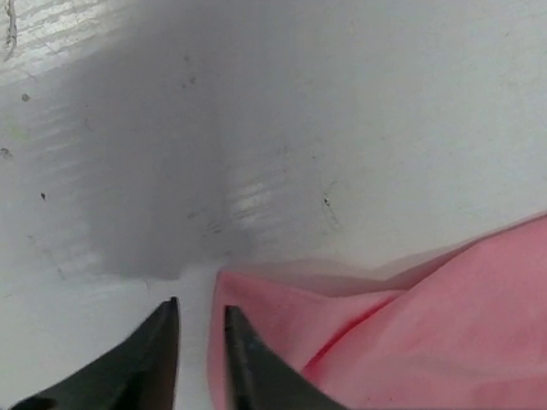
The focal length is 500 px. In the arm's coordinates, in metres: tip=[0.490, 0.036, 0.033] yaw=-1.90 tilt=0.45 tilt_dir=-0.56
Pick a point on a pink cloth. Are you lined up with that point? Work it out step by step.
Pink cloth: at (519, 327)
Where the gripper would land: (197, 284)
Gap right in the image ~ 0.124 m
Gap up in the image ~ -0.027 m
Image right, in the arm's axes = (cos(yaw), sin(yaw)) = (cos(-1.90), sin(-1.90)) = (-0.323, -0.946)
Image up, in the arm's axes = (-sin(yaw), cos(yaw)) = (0.946, -0.323)
Move = gap right * image right + gap up * image up = 0.124 * (-0.323, -0.946) + (-0.027) * (0.946, -0.323) = (-0.066, -0.109) m
New position = tip + move = (0.490, 0.036) + (-0.066, -0.109) = (0.424, -0.073) m
Distance to move = sqrt((-0.066)**2 + (-0.109)**2) = 0.127 m
Lined up (within 0.02 m)? 0.127 >= 0.02, so no
